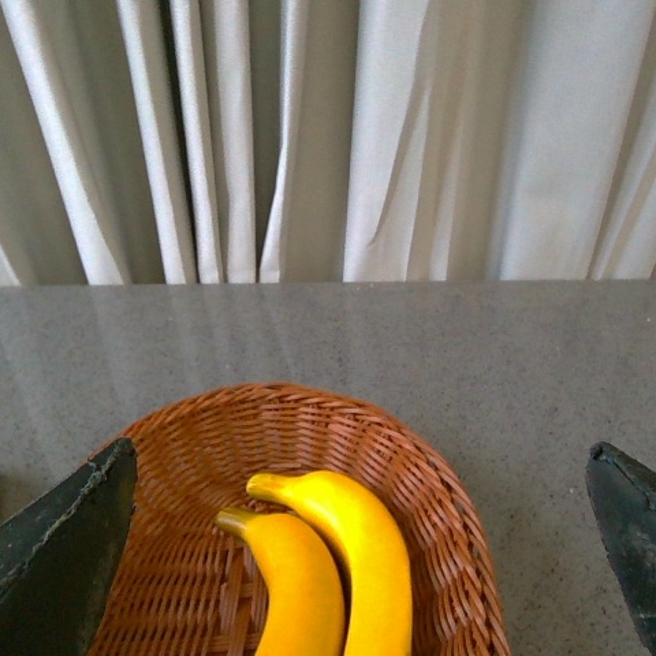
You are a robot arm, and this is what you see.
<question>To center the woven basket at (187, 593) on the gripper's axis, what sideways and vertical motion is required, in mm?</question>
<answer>left 82 millimetres, down 213 millimetres</answer>
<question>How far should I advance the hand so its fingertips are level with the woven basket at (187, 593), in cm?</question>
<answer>11.7 centimetres</answer>
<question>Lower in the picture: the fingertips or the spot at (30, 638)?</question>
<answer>the spot at (30, 638)</answer>
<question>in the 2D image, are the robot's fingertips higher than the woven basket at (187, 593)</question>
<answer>yes</answer>
